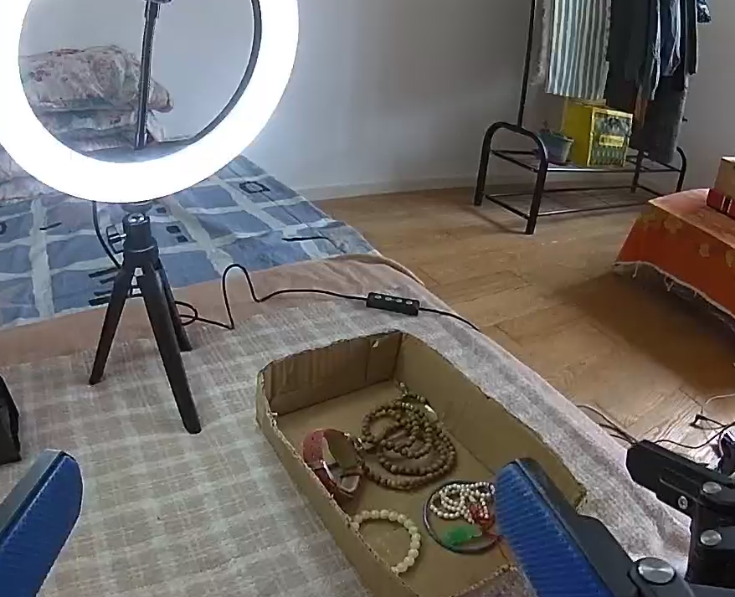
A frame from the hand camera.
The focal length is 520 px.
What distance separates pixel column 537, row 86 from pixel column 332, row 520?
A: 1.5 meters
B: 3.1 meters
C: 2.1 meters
C
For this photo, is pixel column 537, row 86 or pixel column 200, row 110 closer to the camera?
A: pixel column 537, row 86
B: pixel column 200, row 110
B
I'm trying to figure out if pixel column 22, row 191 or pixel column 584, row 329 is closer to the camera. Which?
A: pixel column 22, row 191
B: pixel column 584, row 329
A
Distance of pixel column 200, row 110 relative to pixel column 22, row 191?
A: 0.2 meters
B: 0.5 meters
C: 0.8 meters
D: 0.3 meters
C
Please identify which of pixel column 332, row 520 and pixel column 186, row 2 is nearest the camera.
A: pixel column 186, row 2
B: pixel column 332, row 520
B
